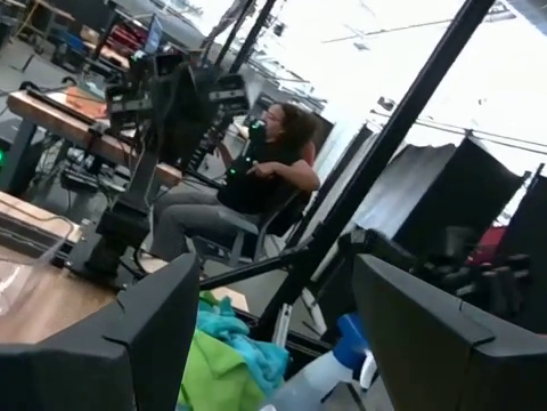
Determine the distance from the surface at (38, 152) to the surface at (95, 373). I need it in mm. The surface at (38, 152) and the surface at (95, 373) are 2319 millimetres apart.
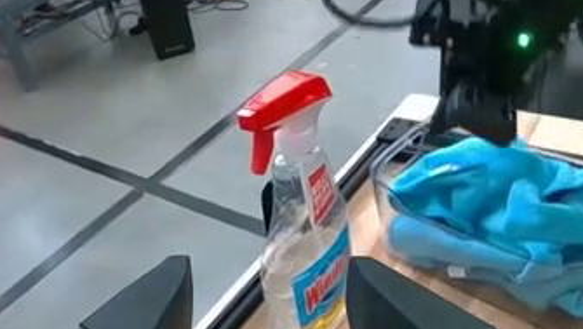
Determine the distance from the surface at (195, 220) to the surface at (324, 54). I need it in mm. The surface at (195, 220) and the surface at (324, 54) are 1522 millimetres apart.
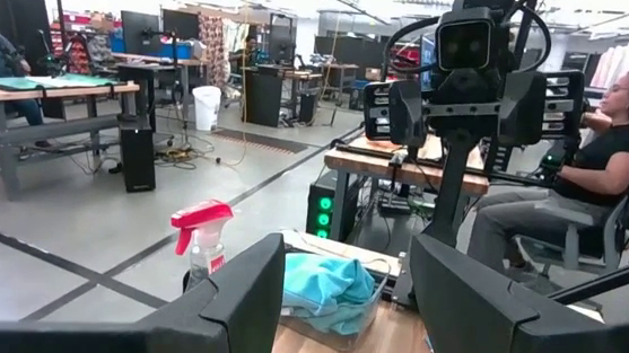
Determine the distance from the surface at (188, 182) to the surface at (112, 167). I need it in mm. The surface at (188, 182) and the surface at (112, 167) are 827 millimetres apart.
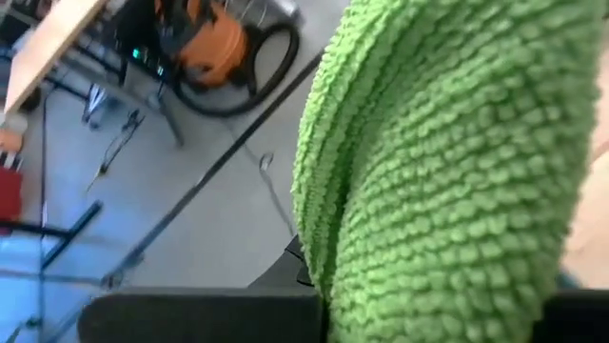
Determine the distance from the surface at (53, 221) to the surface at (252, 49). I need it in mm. The surface at (53, 221) and the surface at (252, 49) are 2571 millimetres apart.
